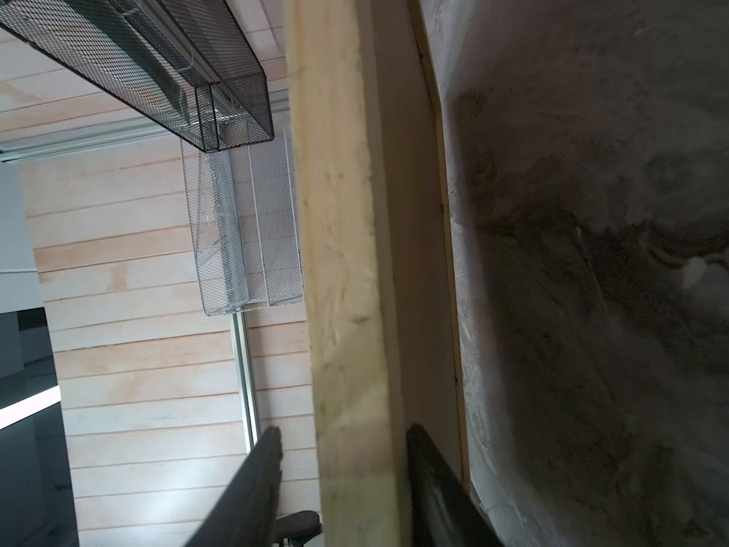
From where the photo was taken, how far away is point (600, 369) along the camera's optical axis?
7.23 inches

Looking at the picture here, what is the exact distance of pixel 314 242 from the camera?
0.242ft

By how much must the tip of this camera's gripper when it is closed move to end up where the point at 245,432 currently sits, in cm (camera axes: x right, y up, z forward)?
(-26.9, -29.3, 59.6)

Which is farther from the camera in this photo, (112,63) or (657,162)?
(112,63)

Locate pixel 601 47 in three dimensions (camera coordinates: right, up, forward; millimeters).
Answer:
(112, 100, 152)

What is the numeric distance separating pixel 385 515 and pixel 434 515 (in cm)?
1.1

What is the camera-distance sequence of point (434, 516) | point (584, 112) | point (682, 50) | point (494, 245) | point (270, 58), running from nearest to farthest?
1. point (434, 516)
2. point (682, 50)
3. point (584, 112)
4. point (494, 245)
5. point (270, 58)

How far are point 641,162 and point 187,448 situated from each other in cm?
90.8

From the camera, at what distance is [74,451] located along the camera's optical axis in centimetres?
71.9

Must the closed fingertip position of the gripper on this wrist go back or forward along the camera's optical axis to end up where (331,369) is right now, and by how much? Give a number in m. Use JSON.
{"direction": "back", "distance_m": 0.021}

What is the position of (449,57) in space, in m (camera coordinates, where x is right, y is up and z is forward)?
(0.095, 0.230, 0.352)

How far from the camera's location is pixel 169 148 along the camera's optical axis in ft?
2.200

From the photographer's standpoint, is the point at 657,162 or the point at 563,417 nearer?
the point at 657,162

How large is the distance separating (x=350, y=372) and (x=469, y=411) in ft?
1.488

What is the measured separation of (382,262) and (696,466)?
164 mm

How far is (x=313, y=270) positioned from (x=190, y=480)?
0.900 metres

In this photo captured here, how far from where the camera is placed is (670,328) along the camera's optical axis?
0.139m

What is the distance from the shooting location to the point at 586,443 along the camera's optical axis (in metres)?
0.204

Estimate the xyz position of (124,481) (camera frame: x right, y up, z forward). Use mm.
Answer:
(-597, -484, 722)

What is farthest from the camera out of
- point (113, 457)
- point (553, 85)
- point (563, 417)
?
point (113, 457)

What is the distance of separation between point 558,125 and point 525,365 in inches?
7.01

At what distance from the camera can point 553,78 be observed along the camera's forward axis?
0.616 feet

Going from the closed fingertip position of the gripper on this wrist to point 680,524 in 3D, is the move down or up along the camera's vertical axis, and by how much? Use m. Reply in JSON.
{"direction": "down", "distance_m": 0.055}

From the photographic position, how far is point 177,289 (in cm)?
69.1

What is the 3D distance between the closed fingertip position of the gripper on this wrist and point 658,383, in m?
0.149

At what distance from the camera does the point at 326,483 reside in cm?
7.4

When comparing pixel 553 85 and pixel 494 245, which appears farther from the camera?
pixel 494 245
